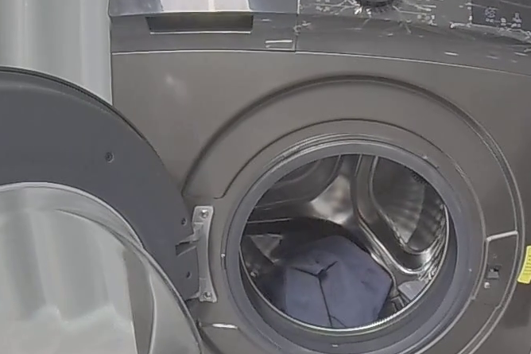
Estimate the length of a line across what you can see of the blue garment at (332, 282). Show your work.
Actual span ≈ 20.1 cm
Edge pixels: (282, 263), (385, 303)
Span in the image = sqrt((385 - 282)^2 + (303 - 263)^2) = 110 px
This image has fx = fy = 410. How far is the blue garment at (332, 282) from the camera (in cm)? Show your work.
Depth = focal length * actual span / span in the image = 410 * 20.1 / 110 = 74.9 cm
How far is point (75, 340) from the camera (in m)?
0.356
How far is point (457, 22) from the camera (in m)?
0.391
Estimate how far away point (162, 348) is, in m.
0.401
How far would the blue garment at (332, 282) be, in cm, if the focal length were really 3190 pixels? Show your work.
Depth = focal length * actual span / span in the image = 3190 * 20.1 / 110 = 582.9 cm
